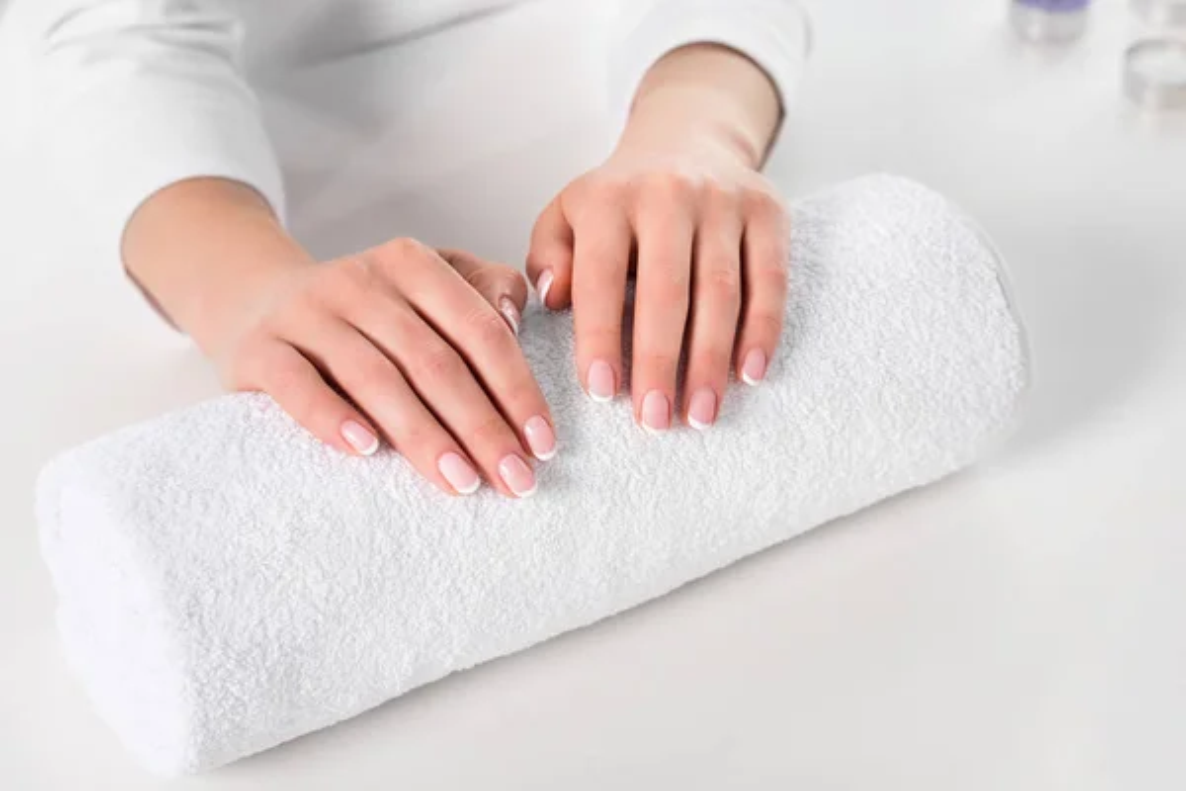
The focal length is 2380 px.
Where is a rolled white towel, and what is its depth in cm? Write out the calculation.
Pixel: (615, 525)
Opposite edges: (70, 651), (1018, 327)
Apparent size = sqrt((1018 - 70)^2 + (651 - 327)^2) = 1002 px
Actual size: about 37.0 cm
Distance = focal length * actual size / apparent size = 2380 * 37.0 / 1002 = 87.9 cm
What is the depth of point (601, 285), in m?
0.92
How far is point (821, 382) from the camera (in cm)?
92.1
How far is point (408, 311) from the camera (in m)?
0.91
